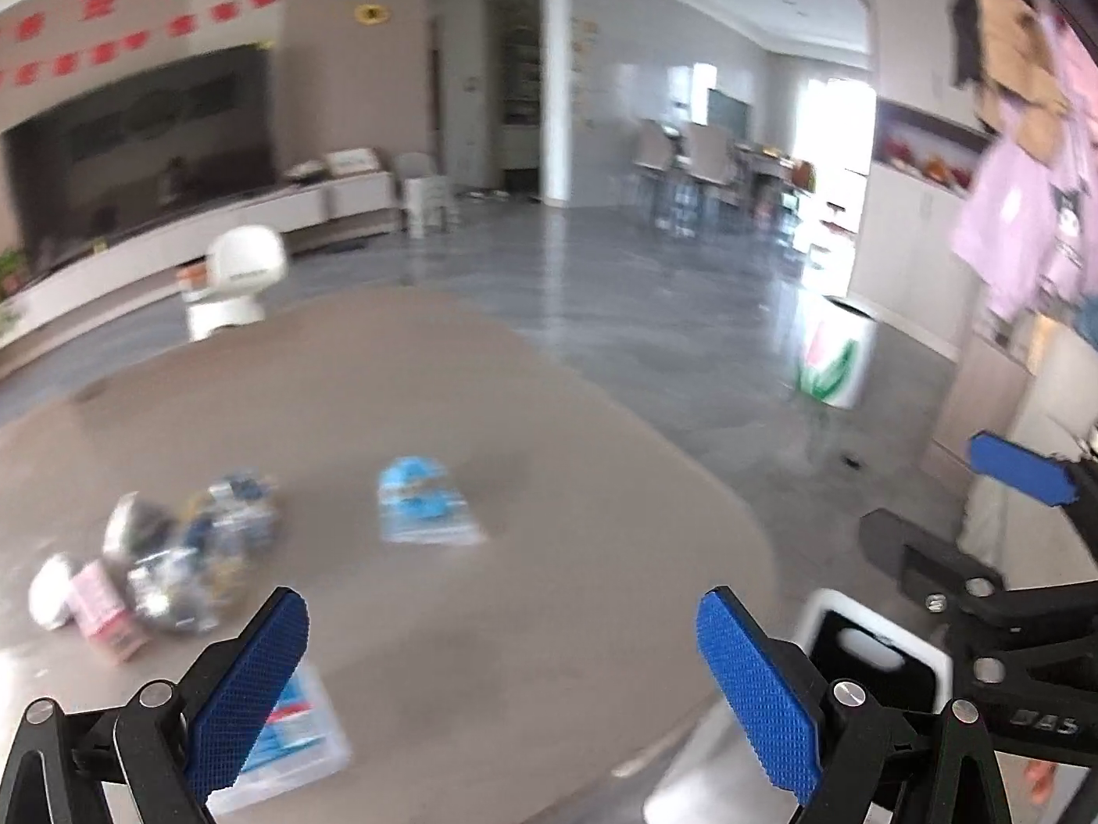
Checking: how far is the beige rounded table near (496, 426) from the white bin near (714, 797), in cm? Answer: 40.6 centimetres
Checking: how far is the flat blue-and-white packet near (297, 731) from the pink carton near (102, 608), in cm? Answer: 14.1 centimetres
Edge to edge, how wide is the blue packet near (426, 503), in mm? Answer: 57 millimetres
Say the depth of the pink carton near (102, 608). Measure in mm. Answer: 199 millimetres
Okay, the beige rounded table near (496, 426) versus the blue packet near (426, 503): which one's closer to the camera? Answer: The blue packet
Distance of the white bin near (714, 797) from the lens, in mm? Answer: 343 millimetres
